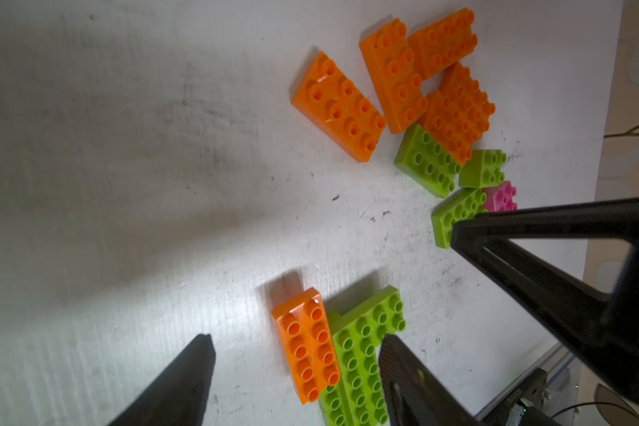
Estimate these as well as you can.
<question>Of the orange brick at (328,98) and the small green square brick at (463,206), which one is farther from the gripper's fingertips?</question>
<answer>The small green square brick.</answer>
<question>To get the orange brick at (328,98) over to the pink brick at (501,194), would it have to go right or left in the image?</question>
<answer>Right.</answer>
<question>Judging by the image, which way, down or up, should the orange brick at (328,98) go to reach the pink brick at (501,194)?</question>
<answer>Down.</answer>
